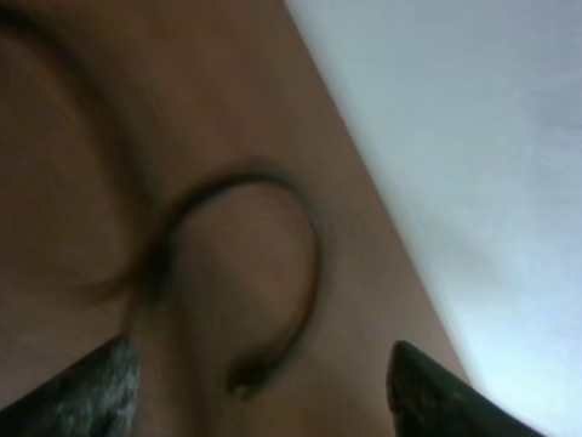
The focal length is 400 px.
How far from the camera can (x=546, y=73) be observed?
218 millimetres

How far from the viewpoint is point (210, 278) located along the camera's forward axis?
0.201 metres

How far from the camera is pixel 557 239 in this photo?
12.25 inches

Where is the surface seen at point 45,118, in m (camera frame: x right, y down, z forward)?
(-0.090, -0.037, 0.138)

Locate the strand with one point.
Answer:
(317,261)

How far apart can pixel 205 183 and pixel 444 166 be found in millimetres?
193

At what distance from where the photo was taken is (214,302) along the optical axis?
0.203 metres

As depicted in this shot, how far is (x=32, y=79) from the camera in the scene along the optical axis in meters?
0.134

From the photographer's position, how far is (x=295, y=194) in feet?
0.812

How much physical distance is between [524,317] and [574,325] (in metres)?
0.042

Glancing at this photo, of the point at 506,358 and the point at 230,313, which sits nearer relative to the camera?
the point at 230,313

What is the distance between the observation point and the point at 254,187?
0.221 m

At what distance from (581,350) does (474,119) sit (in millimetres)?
321

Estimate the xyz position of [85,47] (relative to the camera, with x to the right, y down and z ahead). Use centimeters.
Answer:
(-8.0, -6.6, 14.8)

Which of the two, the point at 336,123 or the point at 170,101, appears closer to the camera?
the point at 170,101

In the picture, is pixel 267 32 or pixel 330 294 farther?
pixel 330 294

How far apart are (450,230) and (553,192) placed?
9.7cm

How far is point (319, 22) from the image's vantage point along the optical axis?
25.0 cm
